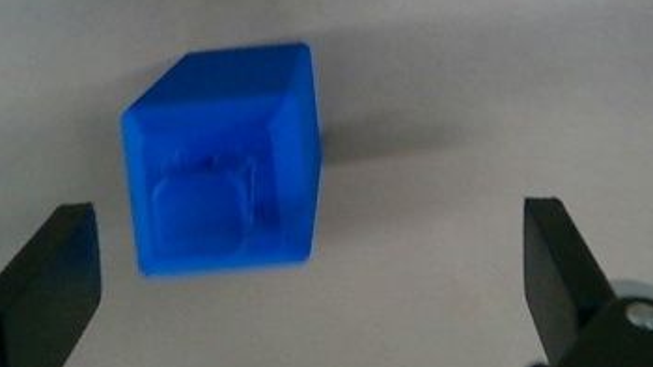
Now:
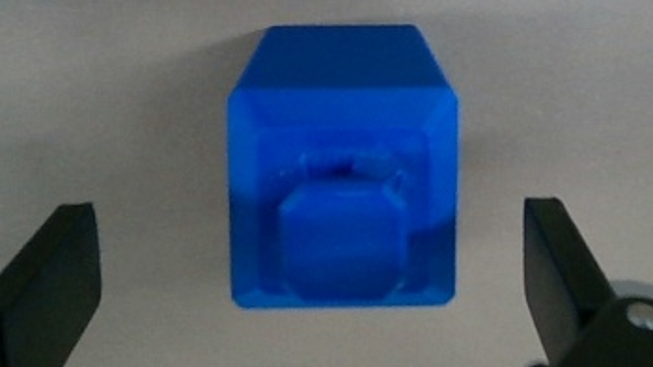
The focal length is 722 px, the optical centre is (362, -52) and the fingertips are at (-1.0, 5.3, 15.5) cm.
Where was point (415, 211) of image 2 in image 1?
[264, 192]
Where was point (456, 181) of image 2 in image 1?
[311, 166]
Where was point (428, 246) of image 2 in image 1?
[276, 218]
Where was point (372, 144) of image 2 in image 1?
[230, 142]
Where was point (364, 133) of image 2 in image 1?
[225, 133]
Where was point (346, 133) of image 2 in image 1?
[211, 134]
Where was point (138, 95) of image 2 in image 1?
[85, 118]
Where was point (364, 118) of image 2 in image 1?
[226, 122]
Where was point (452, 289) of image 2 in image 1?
[307, 251]
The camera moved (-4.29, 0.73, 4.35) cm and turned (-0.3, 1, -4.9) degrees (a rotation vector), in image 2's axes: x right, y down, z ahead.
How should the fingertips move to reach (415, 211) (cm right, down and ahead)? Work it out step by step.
In image 1: (264, 192)
Lens distortion: small
Corrected for the turn = (264, 192) rotated by (0.3, -1, 4.9) degrees = (231, 179)
Shift in x = 231 - 415 = -184 px
Pixels from centre = 231 - 362 = -131 px
Depth = (focal length * move right - pixels from centre * move ahead) / shift = (722 * (-4.29) - (-131) * 4.35) / (-184) = (-3097.38 - (-569.85)) / (-184) = -2527.53 / (-184) = 13.7 cm
Right of the camera = (x - centre x) * depth / focal length = (415 - 362) * 13.7 / 722 = 1.0 cm
Down from the camera = (y - centre y) * depth / focal length = (211 - (-52)) * 13.7 / 722 = 5.0 cm
Offset = (right, down, depth) - fingertips = (1.0, 5.0, 13.7) - (-1.0, 5.3, 15.5) = (2.0, -0.3, -1.8) cm
Between the fingers? yes
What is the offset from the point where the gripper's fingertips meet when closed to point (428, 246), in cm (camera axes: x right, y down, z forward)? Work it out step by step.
In image 1: (276, 218)
Lens distortion: small
Corrected for the turn = (276, 218) rotated by (0.3, -1, 4.9) degrees = (241, 206)
Shift in x = 241 - 428 = -187 px
Pixels from centre = 241 - 362 = -121 px
Depth = (focal length * move right - pixels from centre * move ahead) / shift = (722 * (-4.29) - (-121) * 4.35) / (-187) = (-3097.38 - (-526.35)) / (-187) = -2571.03 / (-187) = 13.7 cm
Right of the camera = (x - centre x) * depth / focal length = (428 - 362) * 13.7 / 722 = 1.3 cm
Down from the camera = (y - centre y) * depth / focal length = (246 - (-52)) * 13.7 / 722 = 5.7 cm
Offset = (right, down, depth) - fingertips = (1.3, 5.7, 13.7) - (-1.0, 5.3, 15.5) = (2.3, 0.4, -1.8) cm
Between the fingers? maybe
